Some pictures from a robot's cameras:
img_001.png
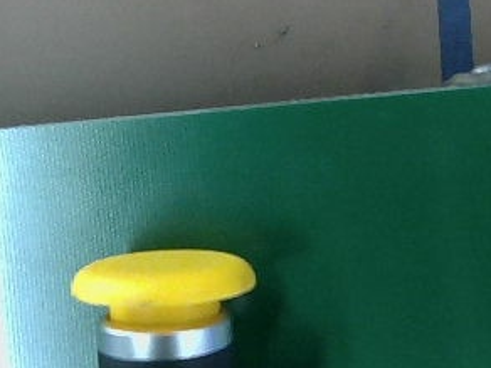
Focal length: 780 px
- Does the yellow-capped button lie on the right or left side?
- left
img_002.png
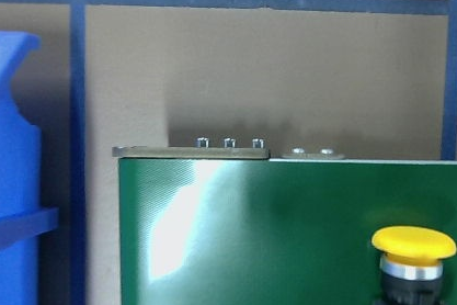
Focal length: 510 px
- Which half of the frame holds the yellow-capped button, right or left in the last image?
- right
